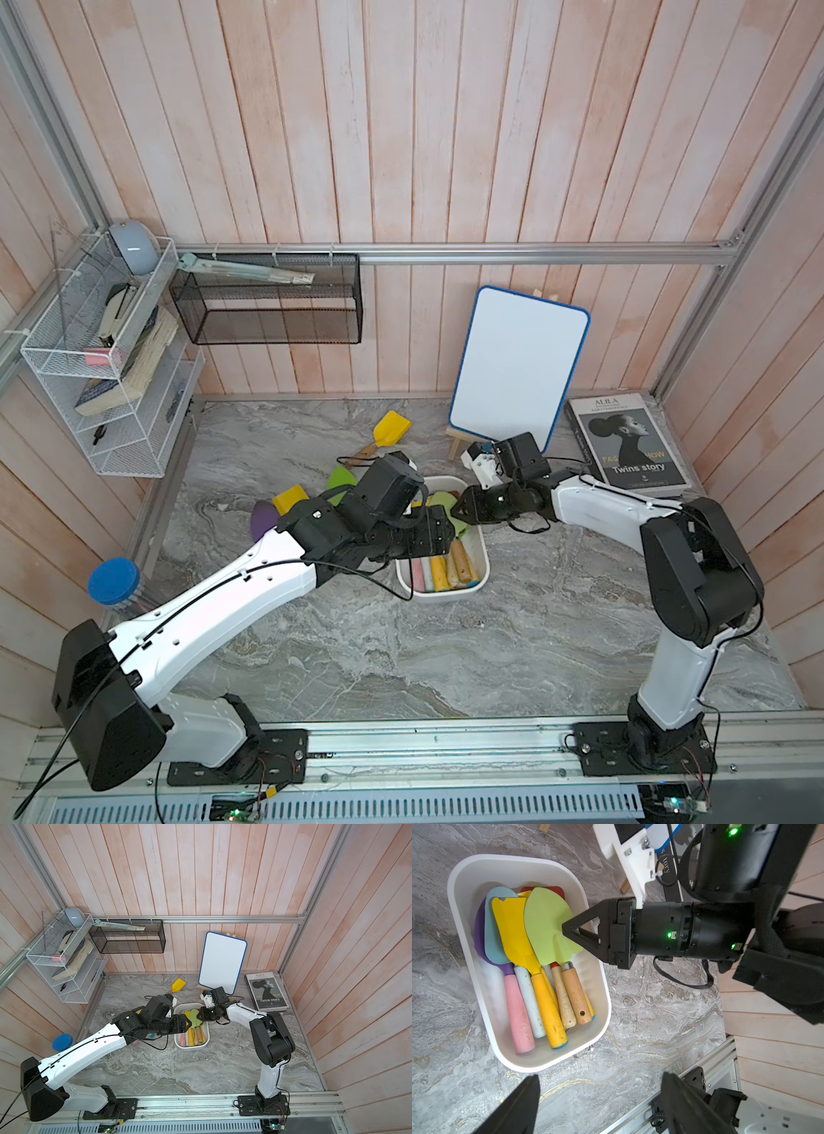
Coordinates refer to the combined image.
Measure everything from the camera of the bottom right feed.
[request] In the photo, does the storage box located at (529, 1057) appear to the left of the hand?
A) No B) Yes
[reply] B
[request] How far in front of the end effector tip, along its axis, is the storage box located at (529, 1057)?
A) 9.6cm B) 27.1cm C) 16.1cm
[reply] A
